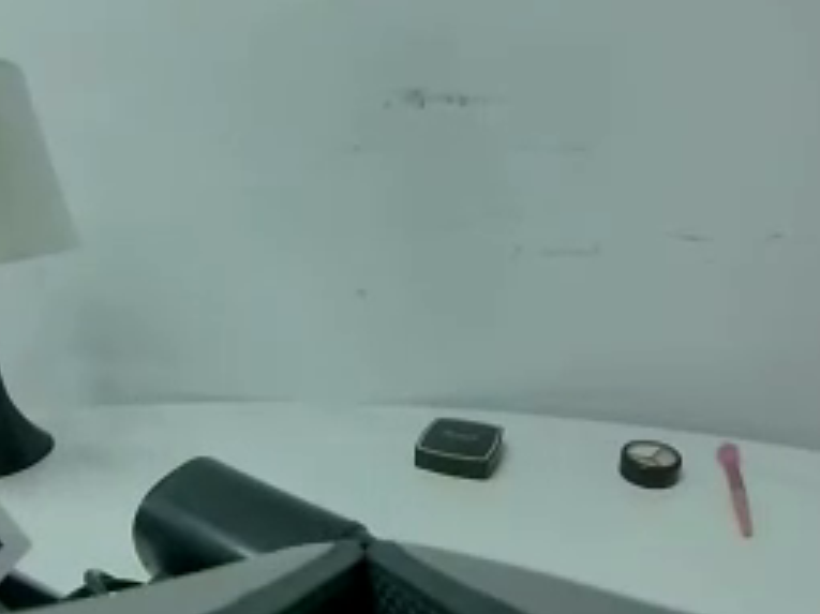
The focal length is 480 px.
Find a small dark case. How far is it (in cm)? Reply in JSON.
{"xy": [461, 445], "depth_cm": 38.1}
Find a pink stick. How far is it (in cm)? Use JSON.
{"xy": [738, 493], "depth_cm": 30.0}
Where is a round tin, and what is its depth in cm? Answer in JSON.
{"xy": [651, 464], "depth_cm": 33.0}
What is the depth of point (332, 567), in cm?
9.2
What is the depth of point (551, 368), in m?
0.472
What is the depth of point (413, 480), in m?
0.368
